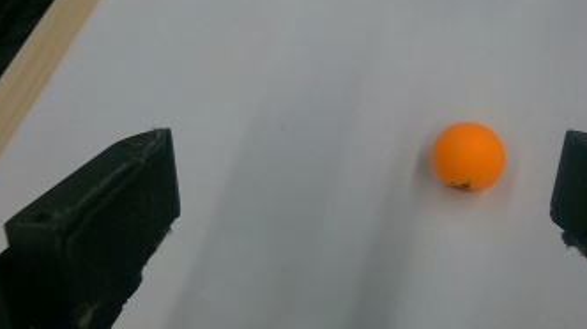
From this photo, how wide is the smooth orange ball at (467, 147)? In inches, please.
1.5 inches wide.
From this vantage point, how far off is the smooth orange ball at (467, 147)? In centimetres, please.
Roughly 20.7 centimetres.
